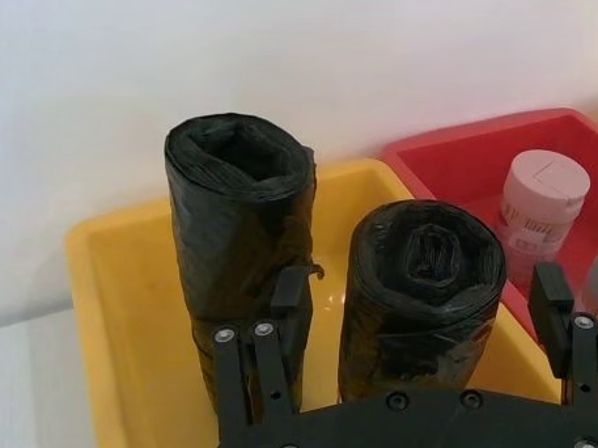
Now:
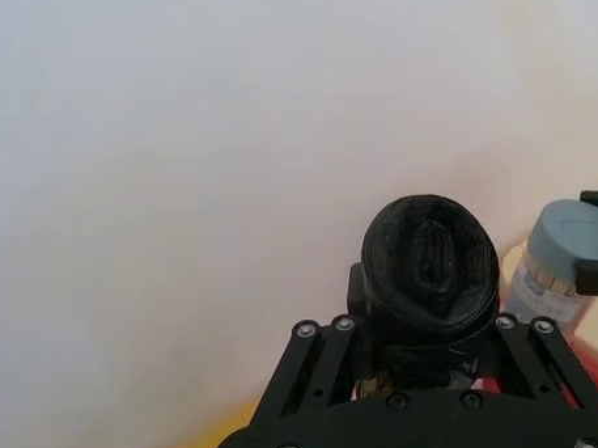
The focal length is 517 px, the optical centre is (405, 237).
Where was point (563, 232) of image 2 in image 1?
moved
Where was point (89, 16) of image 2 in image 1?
out of view
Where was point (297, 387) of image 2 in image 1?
on the gripper
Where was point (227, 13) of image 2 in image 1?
out of view
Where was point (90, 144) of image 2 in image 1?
out of view
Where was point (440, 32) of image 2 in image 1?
out of view
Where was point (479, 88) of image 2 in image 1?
out of view
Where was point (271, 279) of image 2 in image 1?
[387, 8]
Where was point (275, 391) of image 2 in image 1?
on the gripper
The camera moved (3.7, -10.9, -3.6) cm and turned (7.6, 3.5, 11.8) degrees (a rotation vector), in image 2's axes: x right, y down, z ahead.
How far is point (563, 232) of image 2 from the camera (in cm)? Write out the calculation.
Same point in image 1: it moved, so can't triangulate
Depth by eye ≈ 25.5 cm
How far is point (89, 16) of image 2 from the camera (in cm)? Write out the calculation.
Same point in image 1: out of view, so can't triangulate
Depth by eye ≈ 21.2 cm
